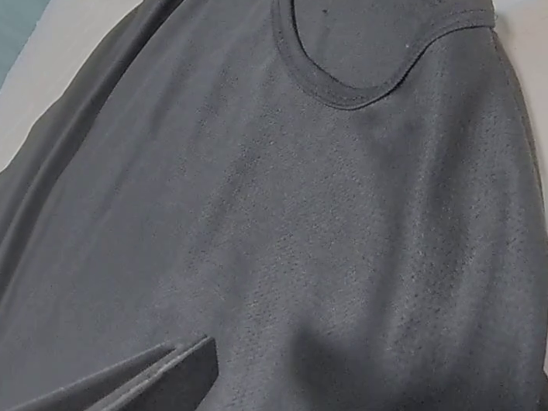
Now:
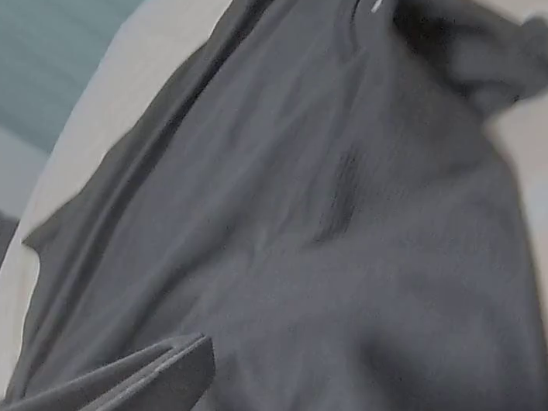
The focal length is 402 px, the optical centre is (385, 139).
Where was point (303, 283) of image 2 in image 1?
[229, 292]
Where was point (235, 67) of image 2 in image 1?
[168, 35]
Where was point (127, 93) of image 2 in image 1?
[60, 57]
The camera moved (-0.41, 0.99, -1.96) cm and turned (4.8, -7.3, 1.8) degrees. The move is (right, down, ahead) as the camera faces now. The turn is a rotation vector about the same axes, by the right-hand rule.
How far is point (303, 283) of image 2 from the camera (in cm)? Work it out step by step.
Match in image 1: (229, 292)
Lens distortion: too large to triangulate
Estimated depth ≈ 15.4 cm
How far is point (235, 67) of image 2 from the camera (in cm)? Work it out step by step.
Match in image 1: (168, 35)
Lens distortion: too large to triangulate
Estimated depth ≈ 31.5 cm
